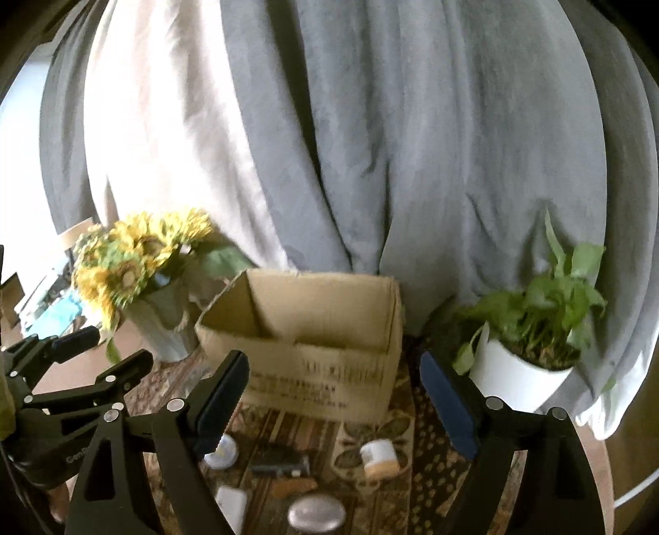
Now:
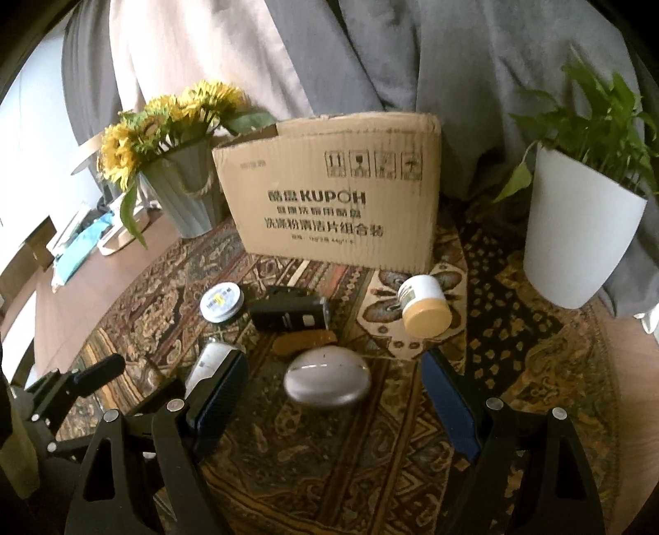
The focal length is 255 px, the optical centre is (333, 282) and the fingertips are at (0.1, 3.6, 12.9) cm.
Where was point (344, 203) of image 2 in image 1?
[317, 390]
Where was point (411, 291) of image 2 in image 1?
[370, 454]
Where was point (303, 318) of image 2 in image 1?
[291, 472]
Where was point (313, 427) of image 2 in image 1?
out of view
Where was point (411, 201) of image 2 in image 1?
[371, 393]
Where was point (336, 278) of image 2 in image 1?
[310, 431]
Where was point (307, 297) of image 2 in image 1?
[292, 456]
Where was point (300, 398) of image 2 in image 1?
[301, 528]
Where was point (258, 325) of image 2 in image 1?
[256, 473]
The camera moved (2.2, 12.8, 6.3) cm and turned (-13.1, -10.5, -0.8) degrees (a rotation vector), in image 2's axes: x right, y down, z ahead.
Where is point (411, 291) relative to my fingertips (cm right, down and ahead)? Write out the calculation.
Same point in image 1: (370, 454)
Lens distortion: too large to triangulate
Depth: about 19.8 cm
Right of the camera = (x - centre x) * depth / focal length = (411 - 333) * 19.8 / 255 = 6.1 cm
Down from the camera = (y - centre y) * depth / focal length = (291 - 282) * 19.8 / 255 = 0.7 cm
From the fingertips = (right, down, depth) - fingertips = (6.1, 0.7, 19.8) - (0.1, 3.6, 12.9) = (6.0, -2.9, 6.9) cm
Would the fingertips close on that exact spot? no
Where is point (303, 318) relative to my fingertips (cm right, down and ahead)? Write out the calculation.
Same point in image 1: (291, 472)
Lens distortion: too large to triangulate
Depth: about 21.4 cm
Right of the camera = (x - centre x) * depth / focal length = (303 - 333) * 21.4 / 255 = -2.5 cm
Down from the camera = (y - centre y) * depth / focal length = (318 - 282) * 21.4 / 255 = 3.0 cm
From the fingertips = (right, down, depth) - fingertips = (-2.5, 3.0, 21.4) - (0.1, 3.6, 12.9) = (-2.6, -0.6, 8.5) cm
Would the fingertips close on that exact spot? no
